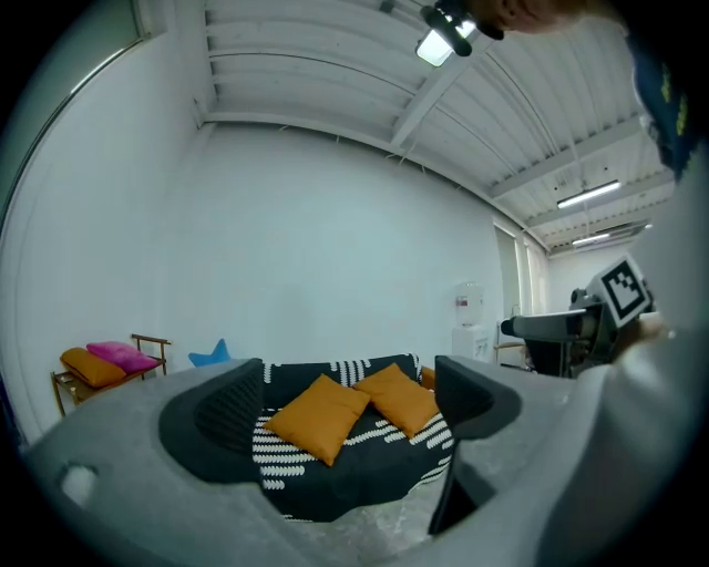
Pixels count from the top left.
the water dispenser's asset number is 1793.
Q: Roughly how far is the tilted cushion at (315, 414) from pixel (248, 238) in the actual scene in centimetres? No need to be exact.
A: Approx. 116 centimetres
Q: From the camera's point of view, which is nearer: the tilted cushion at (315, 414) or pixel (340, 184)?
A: The tilted cushion at (315, 414)
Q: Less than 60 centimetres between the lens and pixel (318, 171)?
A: No
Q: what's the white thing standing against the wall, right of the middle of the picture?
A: a water dispenser
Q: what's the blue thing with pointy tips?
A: a star-shaped cushion
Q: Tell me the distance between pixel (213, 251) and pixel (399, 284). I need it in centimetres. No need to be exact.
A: Approx. 145 centimetres
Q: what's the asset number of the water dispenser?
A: the water dispenser's asset number is 1793.
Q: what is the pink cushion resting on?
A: the pink cushion is on a wooden chair.
